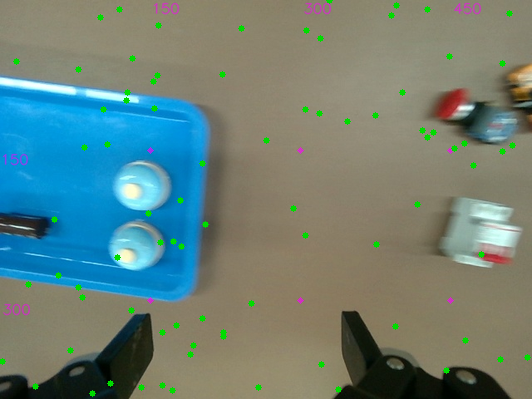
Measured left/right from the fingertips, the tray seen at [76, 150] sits 9 inches left.
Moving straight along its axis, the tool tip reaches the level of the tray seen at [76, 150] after 11 inches.
